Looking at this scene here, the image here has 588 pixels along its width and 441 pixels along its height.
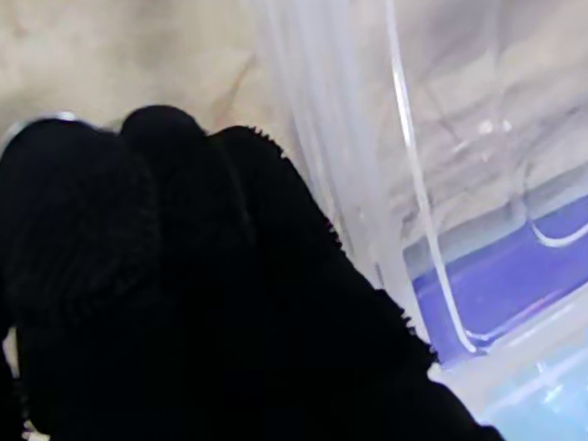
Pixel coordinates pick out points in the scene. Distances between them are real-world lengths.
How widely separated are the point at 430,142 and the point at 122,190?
0.441 feet

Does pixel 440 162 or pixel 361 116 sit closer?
pixel 361 116

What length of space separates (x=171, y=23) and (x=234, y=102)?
0.029 meters

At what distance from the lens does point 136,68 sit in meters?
0.143

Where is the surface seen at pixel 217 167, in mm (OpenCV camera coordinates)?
(-11, -8, 104)

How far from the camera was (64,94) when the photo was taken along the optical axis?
139mm

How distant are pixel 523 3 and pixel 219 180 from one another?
12.7cm

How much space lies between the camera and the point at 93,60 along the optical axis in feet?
0.449

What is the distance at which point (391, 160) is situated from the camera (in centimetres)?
20.3

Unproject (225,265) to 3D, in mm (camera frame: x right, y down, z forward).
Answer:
(-10, 6, 97)

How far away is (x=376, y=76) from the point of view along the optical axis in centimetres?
17.9

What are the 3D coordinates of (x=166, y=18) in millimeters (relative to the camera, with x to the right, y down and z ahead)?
(-26, -41, 138)

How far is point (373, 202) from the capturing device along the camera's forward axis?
0.211 m

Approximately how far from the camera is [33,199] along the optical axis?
0.286ft

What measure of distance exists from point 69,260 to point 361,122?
11.7 centimetres

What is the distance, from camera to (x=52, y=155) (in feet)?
0.298

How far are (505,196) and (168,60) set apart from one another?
144mm

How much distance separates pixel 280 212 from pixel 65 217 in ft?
0.108

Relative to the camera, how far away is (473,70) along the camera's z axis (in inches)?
7.72
